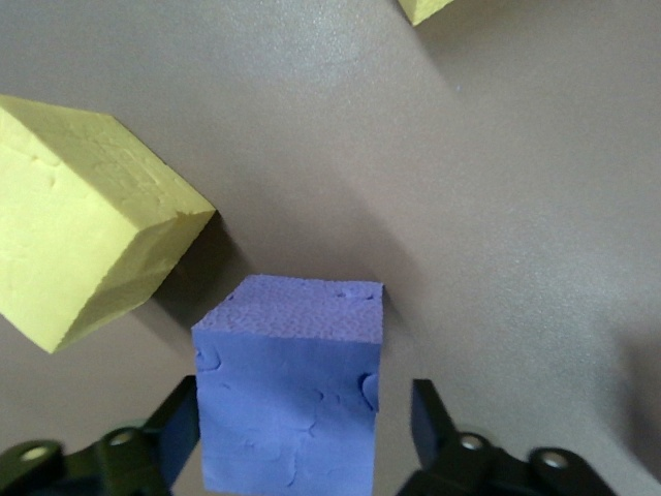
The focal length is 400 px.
From the camera's spot, on which side of the purple block near (290, 346) should I tell someone to look for the yellow block near (99, 219), right or left? Return JSON.
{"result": "left"}
Suppose a light puff of air blows the purple block near (290, 346) slightly toward the camera's right. Do the purple block near (290, 346) and the yellow block near (99, 219) end up closer together or further apart? Return JSON.
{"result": "further apart"}
